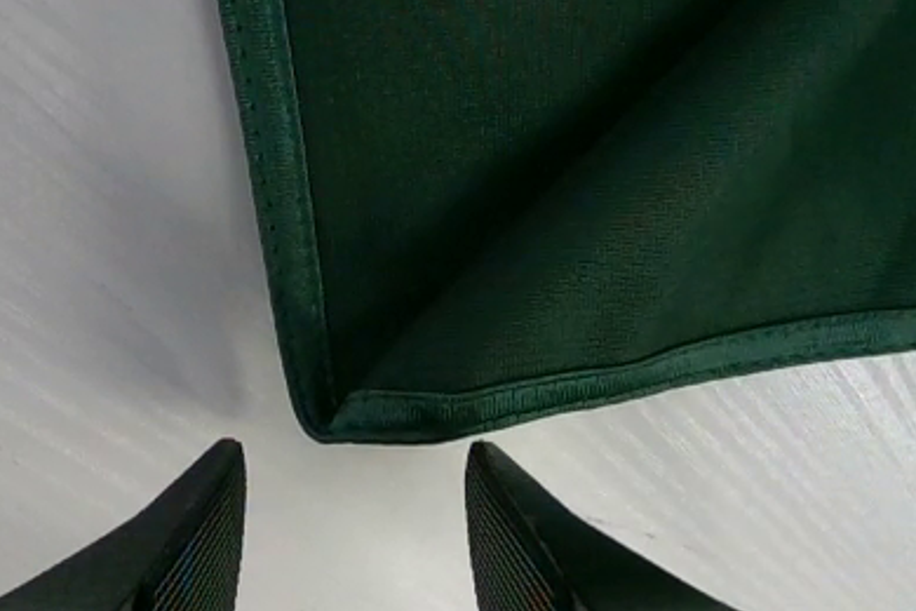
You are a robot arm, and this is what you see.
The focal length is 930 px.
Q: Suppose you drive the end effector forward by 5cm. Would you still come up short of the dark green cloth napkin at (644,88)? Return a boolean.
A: False
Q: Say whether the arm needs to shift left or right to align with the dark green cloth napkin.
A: Right
